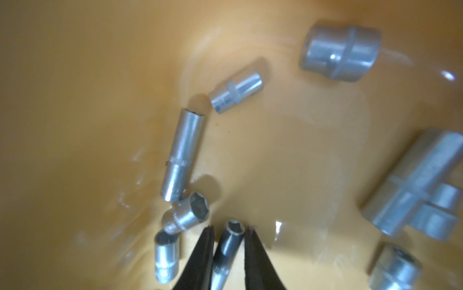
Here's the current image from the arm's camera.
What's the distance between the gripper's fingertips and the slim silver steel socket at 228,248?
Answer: 0.006 m
